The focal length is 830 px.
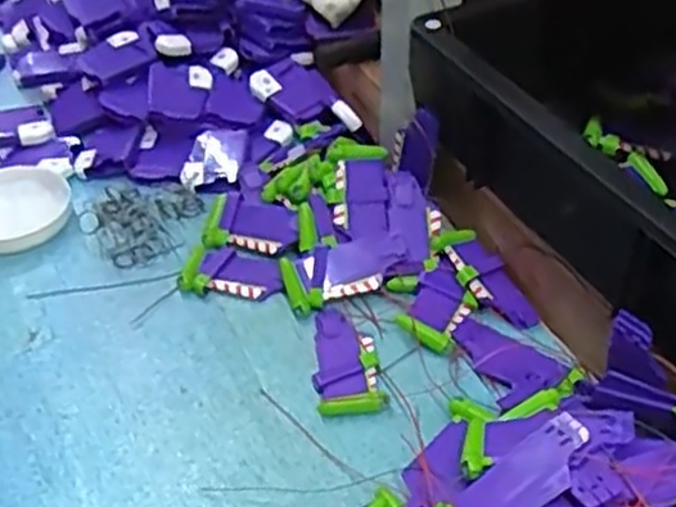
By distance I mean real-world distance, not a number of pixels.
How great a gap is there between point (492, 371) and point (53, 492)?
27.7 cm

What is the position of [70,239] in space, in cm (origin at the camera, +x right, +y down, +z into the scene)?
(-20.5, -0.9, 64.8)

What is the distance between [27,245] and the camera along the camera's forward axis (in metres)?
0.653

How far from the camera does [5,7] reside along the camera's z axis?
0.972 m

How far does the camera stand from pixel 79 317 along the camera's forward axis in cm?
59.5

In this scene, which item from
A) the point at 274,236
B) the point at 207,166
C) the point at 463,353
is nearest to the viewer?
the point at 463,353

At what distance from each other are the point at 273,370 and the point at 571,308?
197 millimetres

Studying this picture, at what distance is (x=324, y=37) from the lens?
764mm

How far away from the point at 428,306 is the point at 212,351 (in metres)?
0.150

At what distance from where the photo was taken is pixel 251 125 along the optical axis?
73.2cm

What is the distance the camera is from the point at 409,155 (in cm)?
63.5

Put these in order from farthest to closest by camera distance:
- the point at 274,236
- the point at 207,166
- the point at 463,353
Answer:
1. the point at 207,166
2. the point at 274,236
3. the point at 463,353

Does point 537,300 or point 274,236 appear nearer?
point 537,300

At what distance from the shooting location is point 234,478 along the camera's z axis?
19.07 inches

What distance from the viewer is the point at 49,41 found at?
83.3 cm

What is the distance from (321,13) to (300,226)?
25.3cm

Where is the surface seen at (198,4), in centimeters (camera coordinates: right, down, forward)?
(-12.6, -22.2, 79.6)

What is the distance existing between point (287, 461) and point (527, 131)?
0.241 m

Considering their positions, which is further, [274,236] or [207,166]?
[207,166]

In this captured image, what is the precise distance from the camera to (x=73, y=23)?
2.714 ft

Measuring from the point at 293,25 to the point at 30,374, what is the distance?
1.312ft

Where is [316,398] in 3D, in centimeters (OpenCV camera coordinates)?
(-1.4, 9.3, 52.3)
